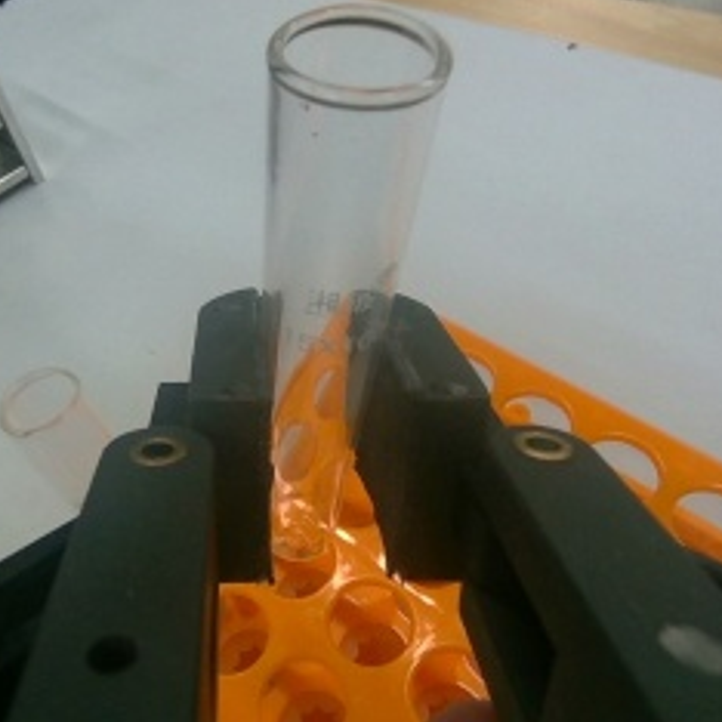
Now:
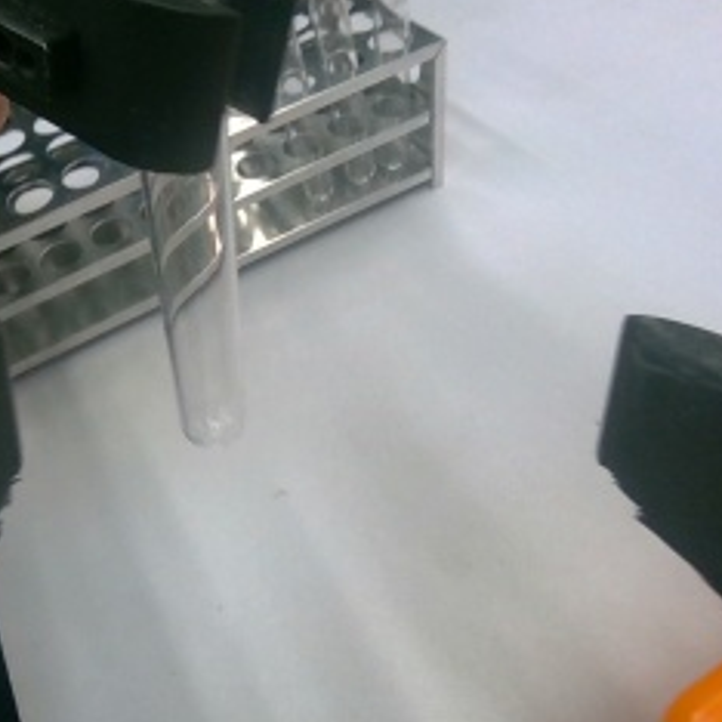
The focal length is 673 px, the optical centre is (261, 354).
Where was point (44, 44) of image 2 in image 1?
moved
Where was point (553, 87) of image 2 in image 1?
[146, 79]
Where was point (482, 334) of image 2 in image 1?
[68, 301]
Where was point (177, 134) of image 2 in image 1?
moved
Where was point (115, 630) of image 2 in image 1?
out of view
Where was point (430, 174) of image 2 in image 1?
[26, 171]
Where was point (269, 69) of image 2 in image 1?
moved
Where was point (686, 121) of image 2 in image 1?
[246, 92]
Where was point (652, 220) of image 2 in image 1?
[212, 178]
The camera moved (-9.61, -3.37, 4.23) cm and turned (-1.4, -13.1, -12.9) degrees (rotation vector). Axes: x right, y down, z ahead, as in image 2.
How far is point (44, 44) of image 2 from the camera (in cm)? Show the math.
Same point in image 1: it moved, so can't triangulate
Depth ≈ 8.4 cm
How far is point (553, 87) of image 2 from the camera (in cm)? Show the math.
Same point in image 1: (146, 79)
Lens distortion: small
Corrected for the turn = (146, 79) rotated by (1.4, 13.1, 12.9) degrees = (366, 59)
Parallax in x = 366 − 553 = -187 px
Pixels from centre = 366 − 261 = 105 px
Depth = (focal length × move right − pixels from centre × move ahead) / parallax = (673 × (-9.61) − 105 × 4.23) / (-187) = (-6467.53 − 444.15) / (-187) = -6911.68 / (-187) = 37.0 cm
